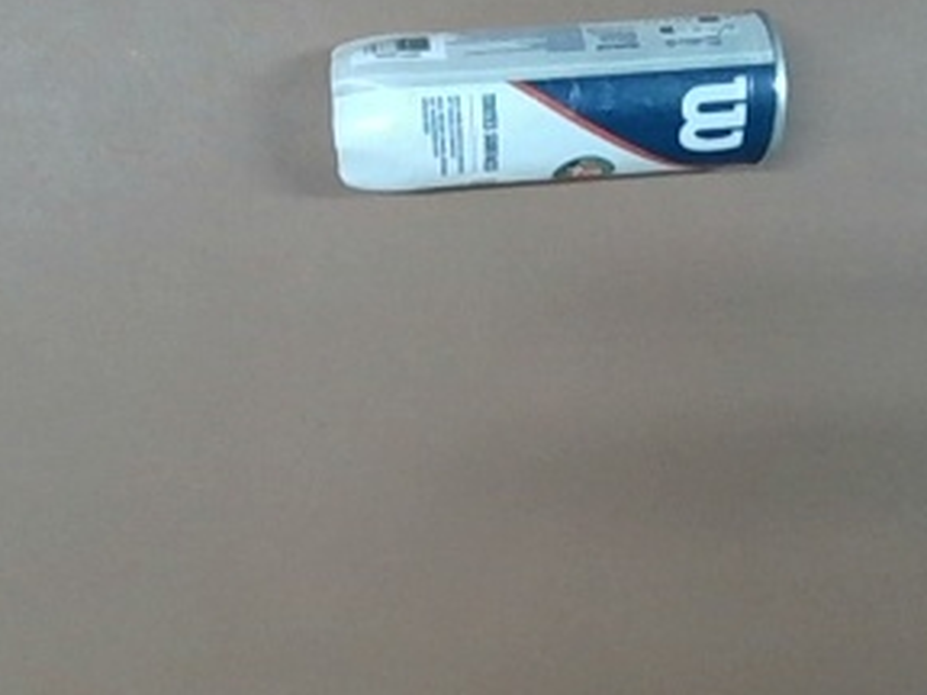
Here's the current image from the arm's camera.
<question>From this photo, how wide is the can? (Unit: cm)</question>
<answer>Looks like 7.1 cm.</answer>
<question>Camera distance of the can? (Unit: cm)</question>
<answer>Maybe 57.7 cm.</answer>
<question>how long is the thing, the can
(Unit: cm)</question>
<answer>About 21.3 cm, I think.</answer>
